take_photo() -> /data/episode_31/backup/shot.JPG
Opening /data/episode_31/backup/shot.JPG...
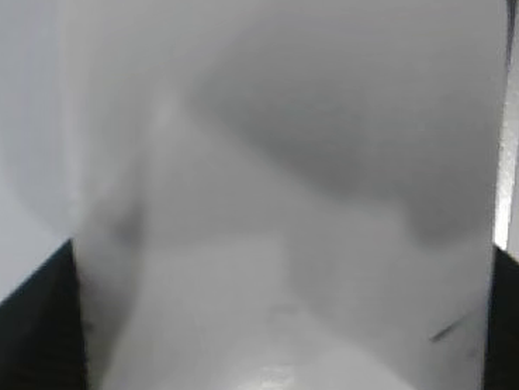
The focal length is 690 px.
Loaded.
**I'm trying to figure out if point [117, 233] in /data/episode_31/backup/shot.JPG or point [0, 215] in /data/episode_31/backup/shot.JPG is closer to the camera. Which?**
point [117, 233] in /data/episode_31/backup/shot.JPG

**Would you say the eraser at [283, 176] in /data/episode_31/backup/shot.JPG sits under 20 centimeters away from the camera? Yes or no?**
yes

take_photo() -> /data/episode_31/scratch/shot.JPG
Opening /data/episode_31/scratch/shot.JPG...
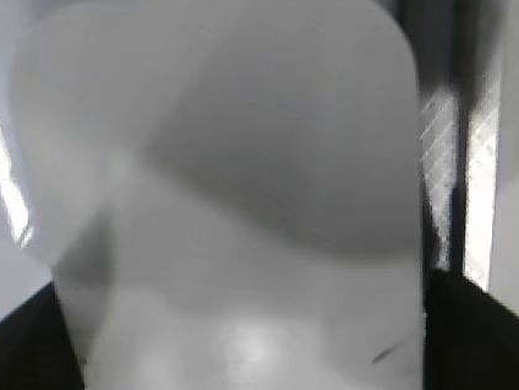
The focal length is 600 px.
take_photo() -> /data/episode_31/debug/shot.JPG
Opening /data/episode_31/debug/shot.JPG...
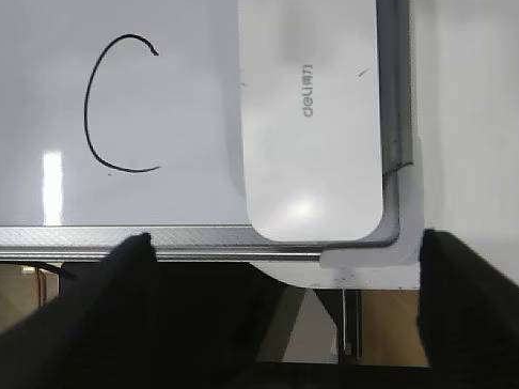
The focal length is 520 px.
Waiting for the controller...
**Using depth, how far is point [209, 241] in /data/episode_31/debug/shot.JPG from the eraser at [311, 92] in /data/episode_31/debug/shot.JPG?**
9.7 centimeters

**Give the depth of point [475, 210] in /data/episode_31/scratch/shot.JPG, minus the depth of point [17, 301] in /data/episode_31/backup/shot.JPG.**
3.1 centimeters

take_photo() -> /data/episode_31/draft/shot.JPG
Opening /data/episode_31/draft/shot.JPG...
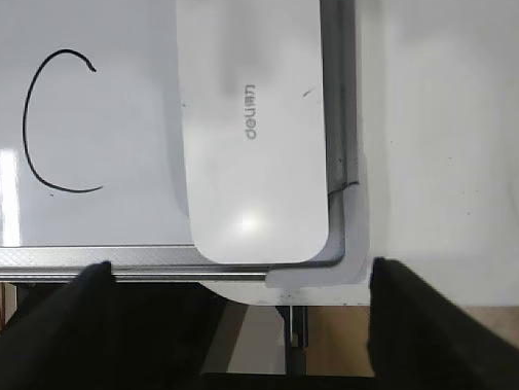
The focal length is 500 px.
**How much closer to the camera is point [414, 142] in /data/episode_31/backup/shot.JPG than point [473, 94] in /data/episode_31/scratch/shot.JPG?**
2.1 centimeters

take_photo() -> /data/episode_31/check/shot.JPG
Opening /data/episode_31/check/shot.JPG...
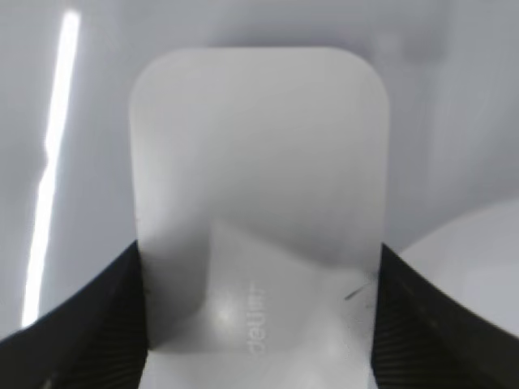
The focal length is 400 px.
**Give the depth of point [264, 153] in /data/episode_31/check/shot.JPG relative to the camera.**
9.5 centimeters

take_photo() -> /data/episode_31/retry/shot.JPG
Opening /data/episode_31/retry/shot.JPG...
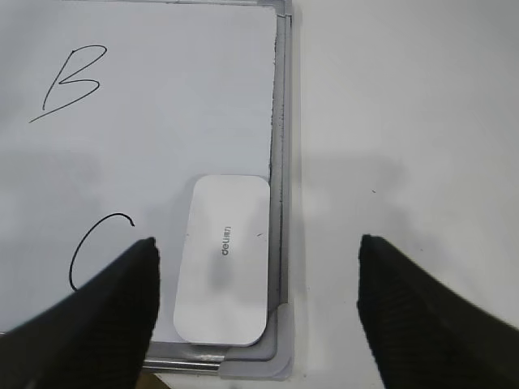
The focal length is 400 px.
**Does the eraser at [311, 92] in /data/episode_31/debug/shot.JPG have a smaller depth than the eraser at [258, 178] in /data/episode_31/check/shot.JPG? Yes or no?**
no

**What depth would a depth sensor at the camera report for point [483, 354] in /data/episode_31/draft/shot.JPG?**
8.0 centimeters

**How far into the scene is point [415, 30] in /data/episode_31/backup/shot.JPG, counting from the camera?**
9.0 centimeters

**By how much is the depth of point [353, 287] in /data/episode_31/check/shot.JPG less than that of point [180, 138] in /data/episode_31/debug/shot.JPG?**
17.5 centimeters

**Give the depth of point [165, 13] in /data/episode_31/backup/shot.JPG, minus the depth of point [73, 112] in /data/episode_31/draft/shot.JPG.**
-16.6 centimeters

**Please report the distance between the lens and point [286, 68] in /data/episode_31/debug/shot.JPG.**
22.9 centimeters

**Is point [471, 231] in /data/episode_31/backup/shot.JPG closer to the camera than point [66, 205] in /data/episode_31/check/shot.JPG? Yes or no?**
yes

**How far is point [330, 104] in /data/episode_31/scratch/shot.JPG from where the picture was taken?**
8.5 centimeters

